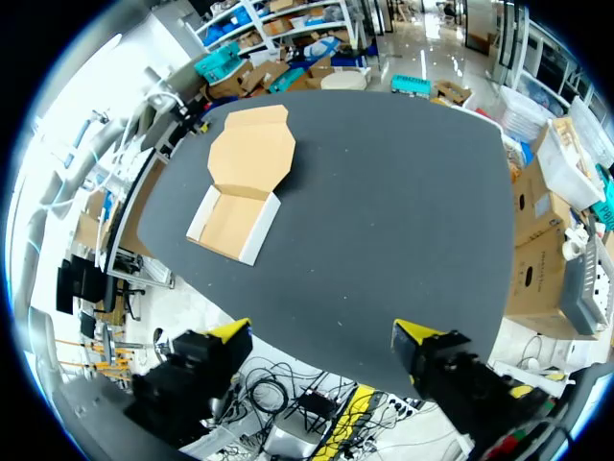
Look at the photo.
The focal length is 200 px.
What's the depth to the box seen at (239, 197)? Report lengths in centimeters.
44.3
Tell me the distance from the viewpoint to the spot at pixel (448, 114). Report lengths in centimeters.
37.3
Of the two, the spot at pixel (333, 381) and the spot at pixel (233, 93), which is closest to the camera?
spot at pixel (333, 381)
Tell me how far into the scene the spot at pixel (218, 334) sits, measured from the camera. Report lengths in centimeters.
7.8
